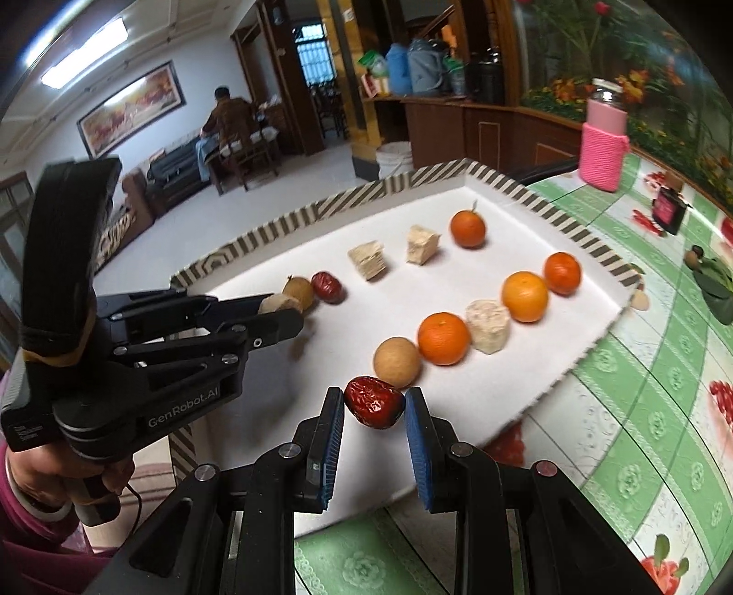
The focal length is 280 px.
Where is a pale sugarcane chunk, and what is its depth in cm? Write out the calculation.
Pixel: (280, 303)
Opposite edges: (260, 304), (298, 301)
Size in the image = √((298 - 260)² + (304 - 301)²) = 38 px
True size ≈ 2.4 cm
Depth = focal length × true size / size in the image = 280 × 2.4 / 38 = 17.7 cm
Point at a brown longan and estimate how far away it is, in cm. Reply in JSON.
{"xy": [300, 291], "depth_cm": 19.1}
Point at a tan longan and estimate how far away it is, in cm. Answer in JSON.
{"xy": [396, 362], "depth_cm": 14.4}
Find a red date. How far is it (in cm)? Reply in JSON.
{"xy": [328, 287], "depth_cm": 19.5}
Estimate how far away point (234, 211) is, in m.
2.32
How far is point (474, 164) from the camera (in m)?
0.25
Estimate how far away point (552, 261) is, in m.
0.17
